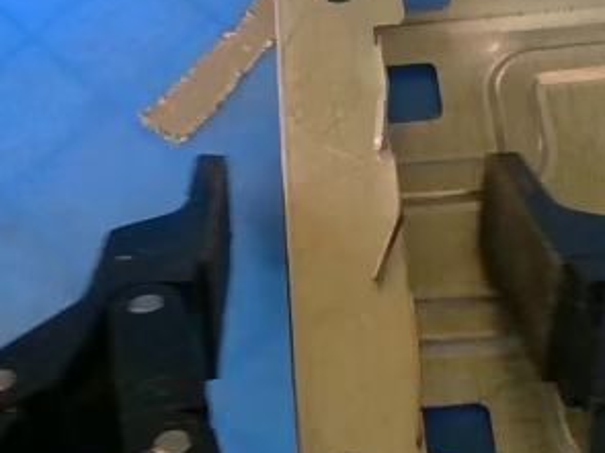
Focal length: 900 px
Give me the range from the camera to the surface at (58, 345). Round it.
11 centimeters

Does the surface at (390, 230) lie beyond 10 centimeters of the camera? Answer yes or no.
yes

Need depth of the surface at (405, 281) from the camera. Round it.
14 centimeters

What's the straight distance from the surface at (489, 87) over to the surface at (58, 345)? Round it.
10 centimeters

